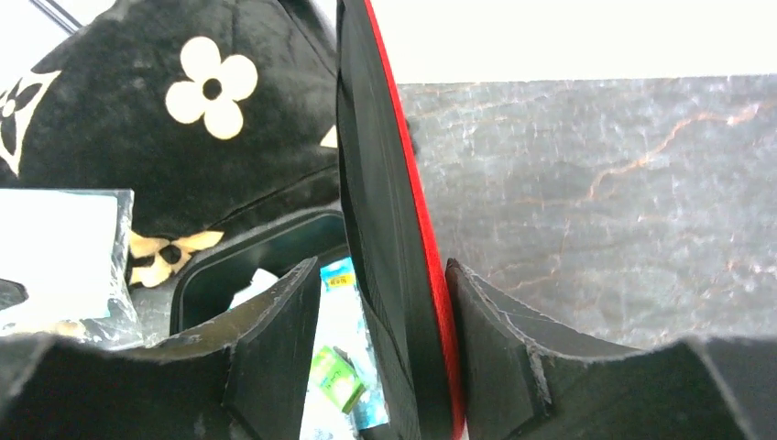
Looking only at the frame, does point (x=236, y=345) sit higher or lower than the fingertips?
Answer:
lower
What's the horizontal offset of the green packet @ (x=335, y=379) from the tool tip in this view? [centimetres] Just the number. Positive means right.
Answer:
-4.6
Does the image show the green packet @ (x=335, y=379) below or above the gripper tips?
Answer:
below
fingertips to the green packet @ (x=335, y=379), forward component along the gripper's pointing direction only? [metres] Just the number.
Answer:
0.038
